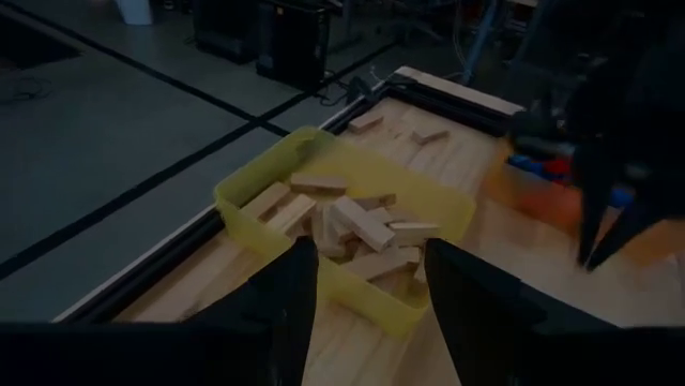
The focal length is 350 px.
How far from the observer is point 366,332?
13.61 inches

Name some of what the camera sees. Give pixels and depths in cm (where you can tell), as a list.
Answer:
- yellow tray (241, 204)
- tan wooden blocks (353, 226): 37.8 cm

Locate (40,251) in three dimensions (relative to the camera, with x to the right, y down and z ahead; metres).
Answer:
(-1.175, 0.212, 1.321)

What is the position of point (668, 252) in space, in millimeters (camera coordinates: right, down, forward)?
(414, 72, 438)

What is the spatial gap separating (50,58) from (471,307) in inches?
128.99

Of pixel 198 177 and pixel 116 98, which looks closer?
pixel 198 177

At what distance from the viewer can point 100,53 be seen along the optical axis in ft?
8.433

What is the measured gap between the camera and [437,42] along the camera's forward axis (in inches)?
138.30

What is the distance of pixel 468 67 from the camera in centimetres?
282.4

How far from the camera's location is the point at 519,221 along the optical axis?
49.9cm

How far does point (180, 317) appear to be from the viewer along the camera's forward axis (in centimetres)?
32.4

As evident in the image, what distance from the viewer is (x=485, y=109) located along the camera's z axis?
2.328ft

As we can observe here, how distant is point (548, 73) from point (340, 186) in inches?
113.57

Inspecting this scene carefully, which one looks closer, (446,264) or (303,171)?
(446,264)

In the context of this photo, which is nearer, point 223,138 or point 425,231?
point 425,231

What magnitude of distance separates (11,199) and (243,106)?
4.146 ft

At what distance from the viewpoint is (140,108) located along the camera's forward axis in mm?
2102

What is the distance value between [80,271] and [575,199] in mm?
1553
